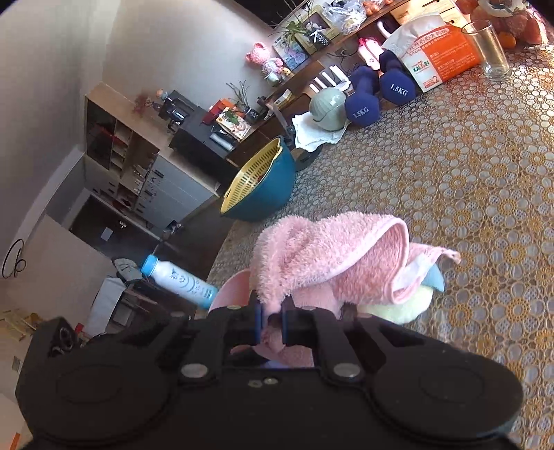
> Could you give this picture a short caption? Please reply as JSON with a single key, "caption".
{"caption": "A robot gripper reaches over a patterned tabletop scattered with household items"}
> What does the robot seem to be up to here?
Handling a pink cloth
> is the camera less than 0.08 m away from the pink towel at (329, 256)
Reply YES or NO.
NO
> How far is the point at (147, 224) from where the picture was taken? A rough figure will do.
Depth: 4.7 m.
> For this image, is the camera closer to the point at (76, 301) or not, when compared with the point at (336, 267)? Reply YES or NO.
NO
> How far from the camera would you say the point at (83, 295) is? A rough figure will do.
Looks like 3.0 m.
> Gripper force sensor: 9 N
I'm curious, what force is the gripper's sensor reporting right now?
9 N
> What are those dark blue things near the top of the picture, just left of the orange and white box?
They are a pair of dark blue dumbbells.
